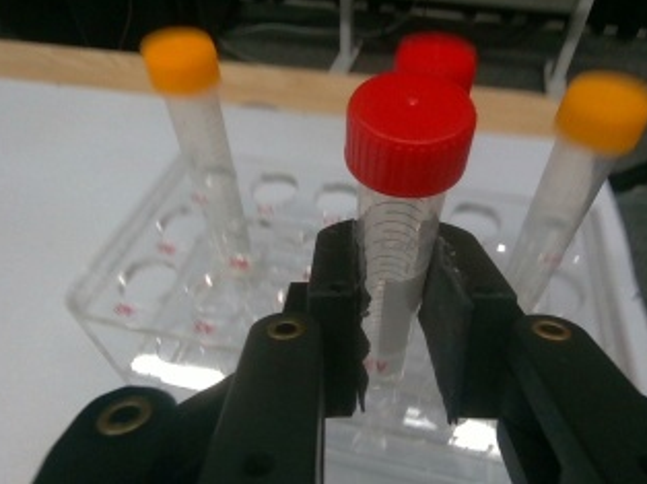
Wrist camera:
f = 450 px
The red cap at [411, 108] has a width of 0.018 meters.
